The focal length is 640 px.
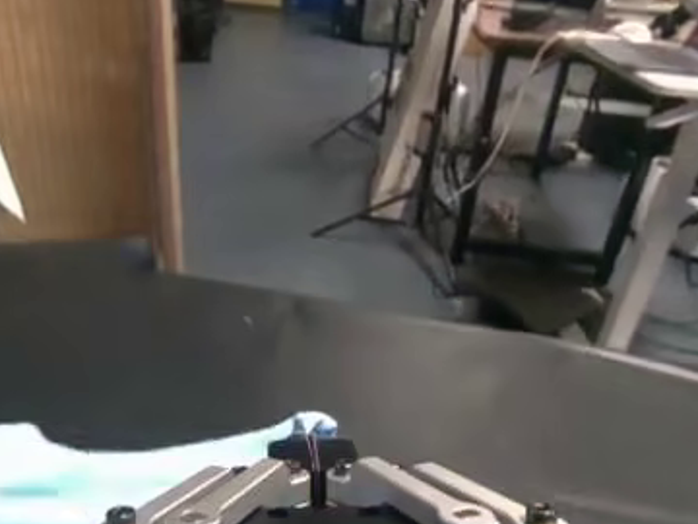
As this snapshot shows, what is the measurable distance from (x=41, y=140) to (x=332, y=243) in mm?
1030

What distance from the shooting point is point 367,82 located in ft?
14.668

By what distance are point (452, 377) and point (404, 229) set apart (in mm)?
2111

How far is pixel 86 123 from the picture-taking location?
1.725 m

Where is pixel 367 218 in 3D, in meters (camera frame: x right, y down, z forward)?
(0.063, -0.164, 2.483)

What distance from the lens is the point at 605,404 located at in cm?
35.7

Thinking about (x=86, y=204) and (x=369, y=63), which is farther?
(x=369, y=63)

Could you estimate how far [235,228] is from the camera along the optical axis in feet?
7.681

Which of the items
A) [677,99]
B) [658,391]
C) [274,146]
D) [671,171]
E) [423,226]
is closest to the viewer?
[658,391]

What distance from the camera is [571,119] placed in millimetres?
3701

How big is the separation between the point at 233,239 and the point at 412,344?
76.09 inches

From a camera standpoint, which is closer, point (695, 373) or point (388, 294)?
point (695, 373)

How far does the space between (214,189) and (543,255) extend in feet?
4.299

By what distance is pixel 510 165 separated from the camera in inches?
128.08

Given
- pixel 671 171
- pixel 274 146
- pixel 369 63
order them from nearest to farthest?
pixel 671 171, pixel 274 146, pixel 369 63

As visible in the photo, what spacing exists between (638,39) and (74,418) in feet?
5.367

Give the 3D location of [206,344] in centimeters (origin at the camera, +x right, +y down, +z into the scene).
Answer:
(-8.3, 4.7, 35.9)

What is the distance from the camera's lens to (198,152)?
3022 mm

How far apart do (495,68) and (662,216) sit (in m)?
0.691

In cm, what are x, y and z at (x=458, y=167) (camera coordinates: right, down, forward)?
(36.4, -31.7, 224.4)

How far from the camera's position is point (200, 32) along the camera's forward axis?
15.185ft

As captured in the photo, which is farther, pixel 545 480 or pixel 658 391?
pixel 658 391

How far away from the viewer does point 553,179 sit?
3156mm
